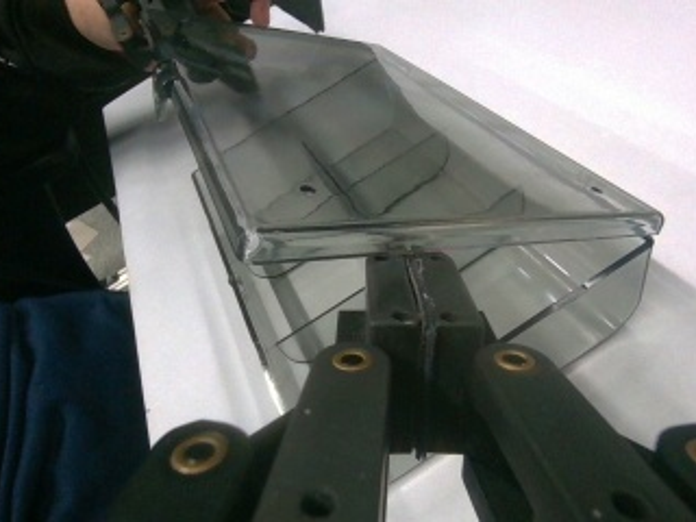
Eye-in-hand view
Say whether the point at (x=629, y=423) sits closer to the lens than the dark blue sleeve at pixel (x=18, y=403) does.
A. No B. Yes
B. Yes
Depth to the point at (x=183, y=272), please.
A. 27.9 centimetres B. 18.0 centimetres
A. 27.9 centimetres
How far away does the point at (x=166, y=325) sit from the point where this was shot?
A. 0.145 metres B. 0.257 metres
B. 0.257 metres
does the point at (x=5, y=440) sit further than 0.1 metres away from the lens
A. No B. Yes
B. Yes
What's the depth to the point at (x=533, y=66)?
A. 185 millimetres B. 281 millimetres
B. 281 millimetres
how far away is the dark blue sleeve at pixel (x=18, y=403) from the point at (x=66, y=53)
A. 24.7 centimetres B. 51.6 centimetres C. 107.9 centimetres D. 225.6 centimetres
A. 24.7 centimetres
